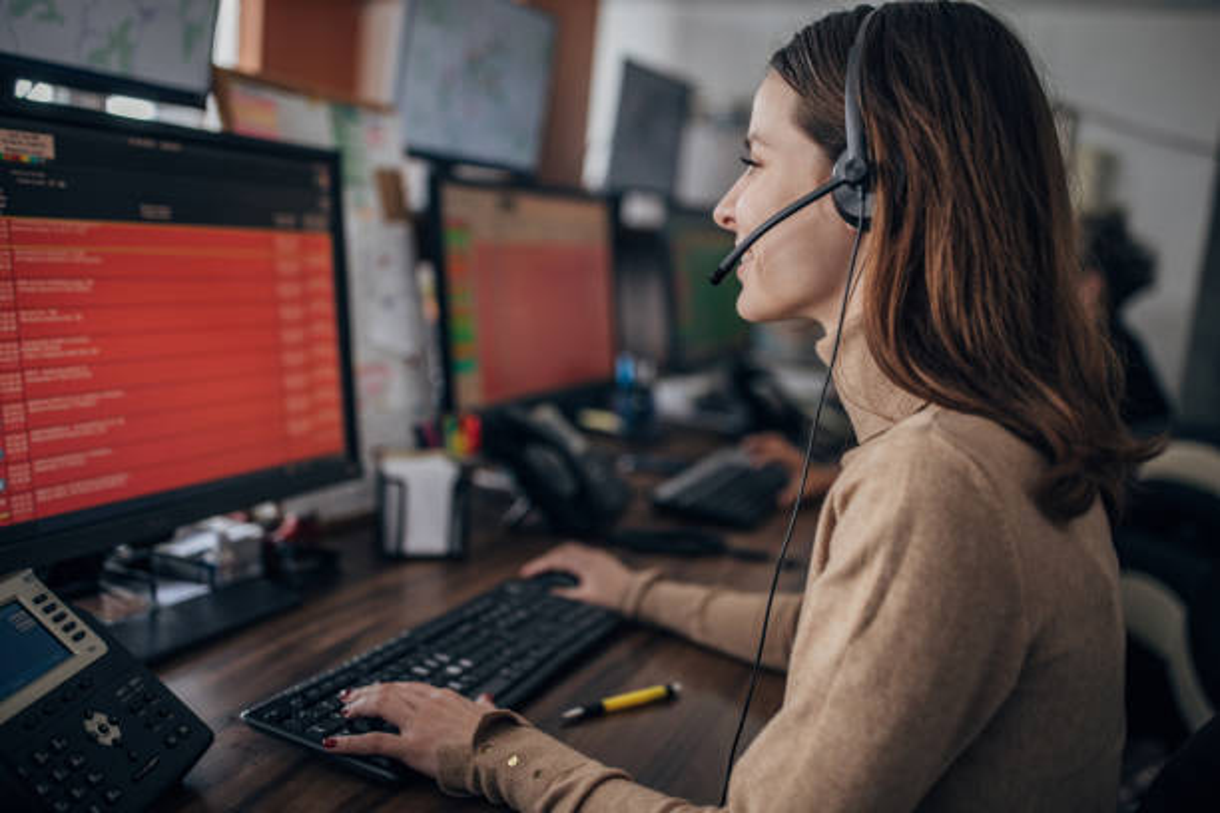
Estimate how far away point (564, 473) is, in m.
1.224
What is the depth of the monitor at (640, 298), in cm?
204.5
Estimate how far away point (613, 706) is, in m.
0.750
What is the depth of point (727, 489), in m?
1.374
